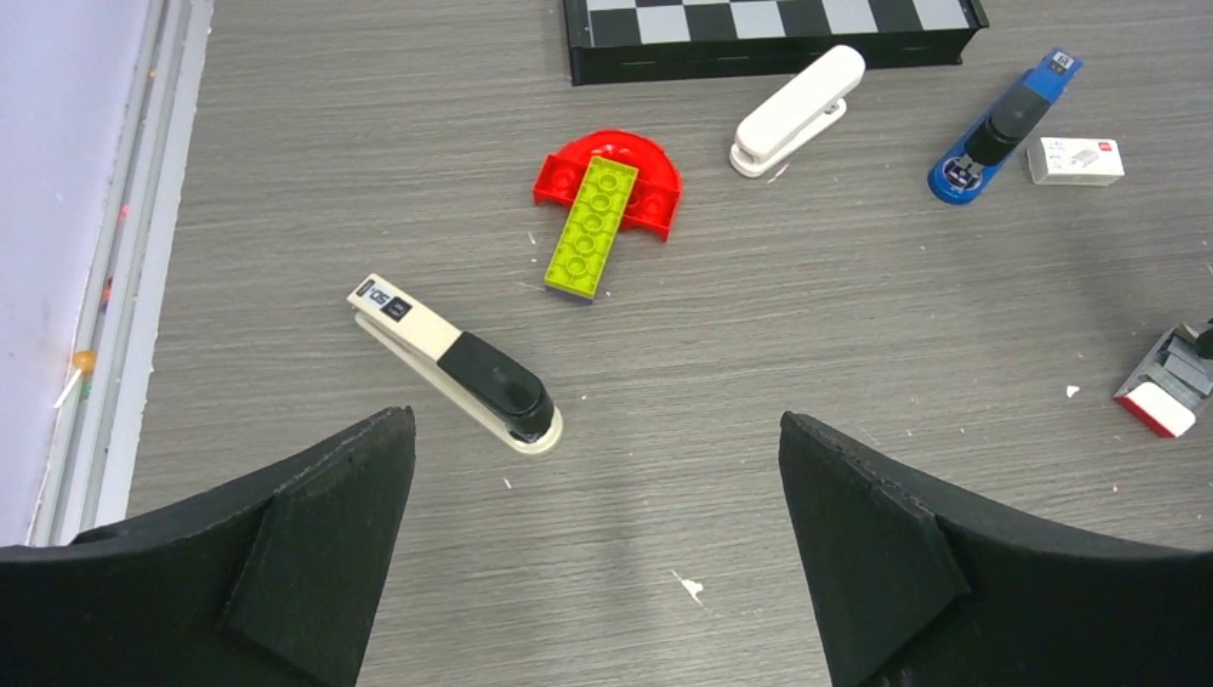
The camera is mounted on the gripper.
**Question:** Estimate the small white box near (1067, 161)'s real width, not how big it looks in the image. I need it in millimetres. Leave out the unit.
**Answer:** 33

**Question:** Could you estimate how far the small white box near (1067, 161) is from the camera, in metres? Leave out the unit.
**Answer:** 0.44

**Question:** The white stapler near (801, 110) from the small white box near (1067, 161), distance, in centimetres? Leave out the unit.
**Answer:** 20

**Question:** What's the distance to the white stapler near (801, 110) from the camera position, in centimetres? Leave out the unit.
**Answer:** 41

